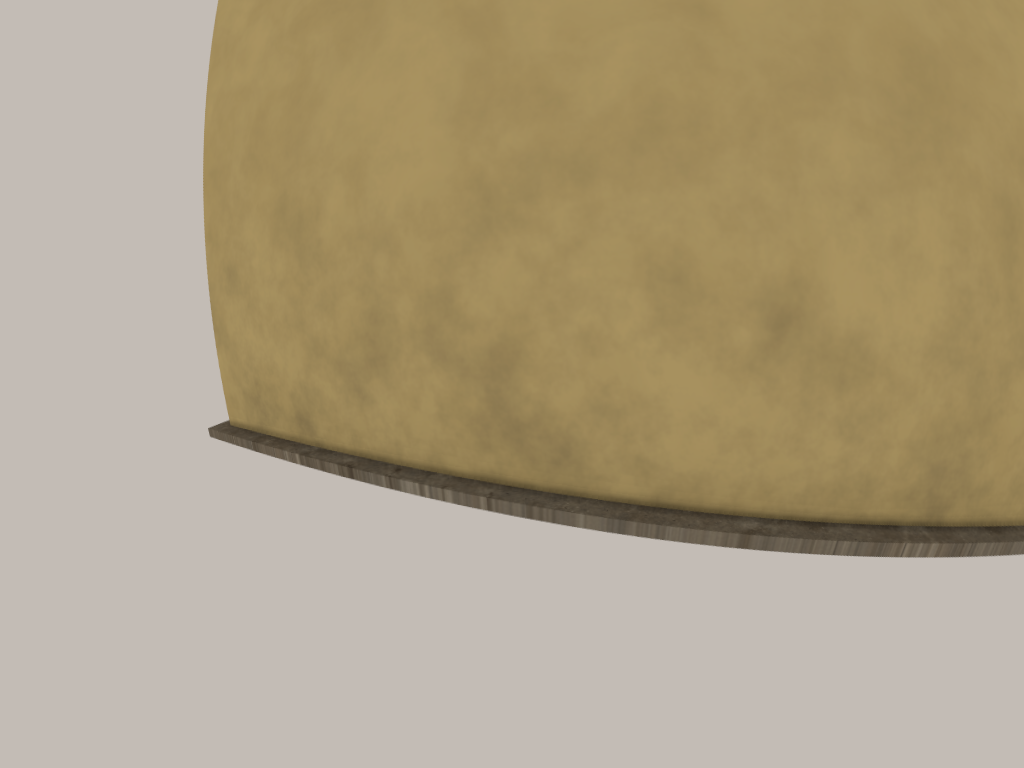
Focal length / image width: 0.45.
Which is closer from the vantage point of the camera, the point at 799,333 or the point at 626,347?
the point at 799,333

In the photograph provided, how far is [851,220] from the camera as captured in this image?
0.88 metres

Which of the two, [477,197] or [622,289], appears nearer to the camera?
[622,289]

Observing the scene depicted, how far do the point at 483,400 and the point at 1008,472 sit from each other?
5.784 feet

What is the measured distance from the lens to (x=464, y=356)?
1.44 metres

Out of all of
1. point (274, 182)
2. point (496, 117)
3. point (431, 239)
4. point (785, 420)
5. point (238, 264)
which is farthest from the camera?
point (238, 264)

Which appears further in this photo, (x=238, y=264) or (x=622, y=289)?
(x=238, y=264)

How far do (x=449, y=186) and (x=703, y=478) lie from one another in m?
1.16

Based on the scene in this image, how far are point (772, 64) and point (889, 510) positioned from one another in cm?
129.3

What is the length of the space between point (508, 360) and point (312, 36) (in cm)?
156.8

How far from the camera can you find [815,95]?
0.82 m

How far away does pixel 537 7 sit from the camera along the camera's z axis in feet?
3.40

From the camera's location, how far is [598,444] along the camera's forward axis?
4.373 feet

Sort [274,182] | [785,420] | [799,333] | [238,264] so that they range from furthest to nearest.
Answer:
[238,264]
[274,182]
[785,420]
[799,333]

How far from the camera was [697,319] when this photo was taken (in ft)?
3.69

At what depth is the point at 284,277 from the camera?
170.4 centimetres

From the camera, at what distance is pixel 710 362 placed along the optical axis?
3.737 ft

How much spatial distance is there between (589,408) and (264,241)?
1.52 meters

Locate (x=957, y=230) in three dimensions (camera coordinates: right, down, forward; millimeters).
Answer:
(1173, -404, 742)

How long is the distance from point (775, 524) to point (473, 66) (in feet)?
5.39

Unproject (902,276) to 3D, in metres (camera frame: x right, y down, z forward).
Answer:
(1.010, -0.278, 0.854)

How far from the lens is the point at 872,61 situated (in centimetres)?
71.5

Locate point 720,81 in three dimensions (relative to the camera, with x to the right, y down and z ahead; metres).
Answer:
(0.542, -0.787, 0.920)
